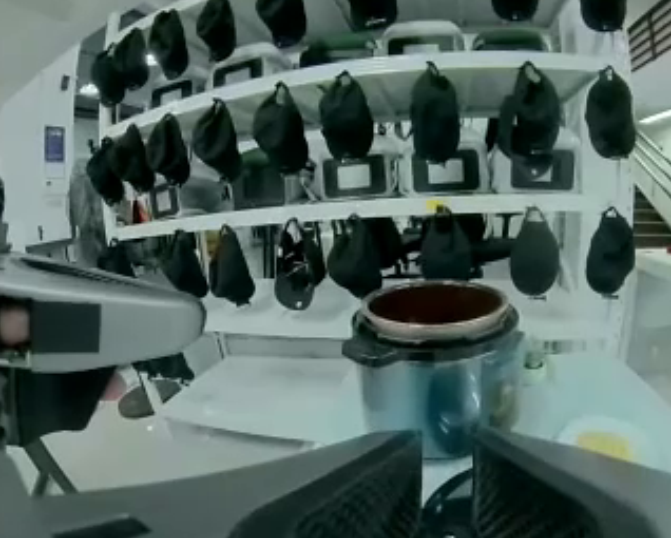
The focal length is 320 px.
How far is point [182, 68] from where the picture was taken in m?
~1.102 m
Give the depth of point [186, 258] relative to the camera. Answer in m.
~1.154 m
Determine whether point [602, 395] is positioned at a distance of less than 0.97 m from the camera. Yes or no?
yes
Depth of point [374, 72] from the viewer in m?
~0.851 m
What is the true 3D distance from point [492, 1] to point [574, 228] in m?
~0.972 m
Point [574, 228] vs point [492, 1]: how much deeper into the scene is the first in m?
~0.407 m
